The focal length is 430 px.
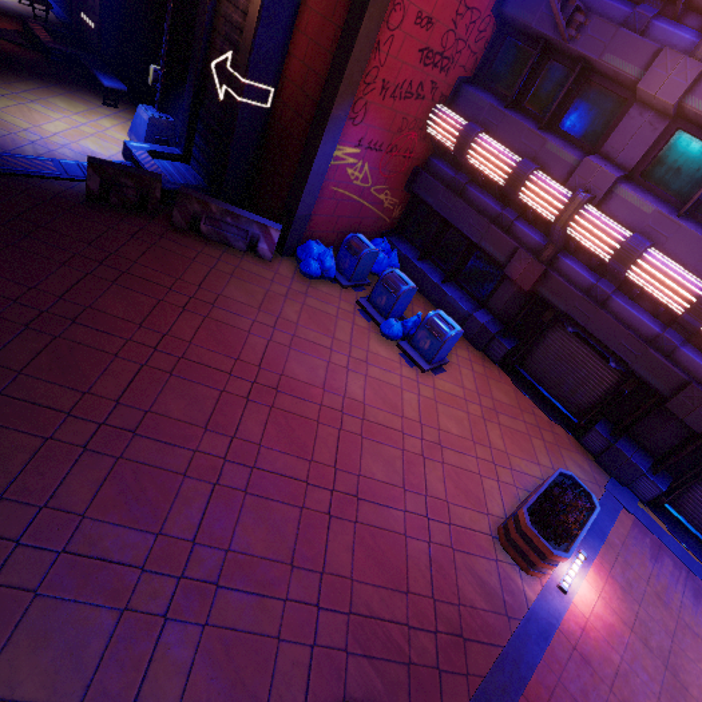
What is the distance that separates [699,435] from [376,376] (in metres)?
7.61

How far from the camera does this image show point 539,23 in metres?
9.87

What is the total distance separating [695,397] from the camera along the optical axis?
8816mm

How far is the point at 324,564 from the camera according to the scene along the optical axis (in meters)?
6.01

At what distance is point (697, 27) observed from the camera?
27.1ft

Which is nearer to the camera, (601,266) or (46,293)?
(46,293)

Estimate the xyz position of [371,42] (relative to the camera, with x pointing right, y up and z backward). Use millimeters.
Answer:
(445, 6377, -8981)

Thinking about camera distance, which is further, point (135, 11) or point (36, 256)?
point (135, 11)

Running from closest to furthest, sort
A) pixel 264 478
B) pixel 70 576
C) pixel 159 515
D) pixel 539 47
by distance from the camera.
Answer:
pixel 70 576, pixel 159 515, pixel 264 478, pixel 539 47

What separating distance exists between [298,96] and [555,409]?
10478mm

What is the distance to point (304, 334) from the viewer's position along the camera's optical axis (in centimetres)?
968

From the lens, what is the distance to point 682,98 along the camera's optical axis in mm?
8265

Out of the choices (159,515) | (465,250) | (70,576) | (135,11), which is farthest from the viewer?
(135,11)

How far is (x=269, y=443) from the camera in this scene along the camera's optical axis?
23.6ft

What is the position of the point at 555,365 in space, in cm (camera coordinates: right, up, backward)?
(571, -42, -1154)

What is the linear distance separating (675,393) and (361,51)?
10076 millimetres

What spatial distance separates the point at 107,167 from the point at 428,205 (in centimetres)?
860

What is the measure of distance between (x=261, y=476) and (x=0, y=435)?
3328mm

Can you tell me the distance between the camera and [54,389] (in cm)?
645

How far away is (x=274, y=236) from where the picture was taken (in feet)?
36.4

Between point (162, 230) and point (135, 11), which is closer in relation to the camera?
point (162, 230)

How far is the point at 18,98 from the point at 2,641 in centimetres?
1377

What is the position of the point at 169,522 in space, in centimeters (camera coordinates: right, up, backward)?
(-234, -223, -568)
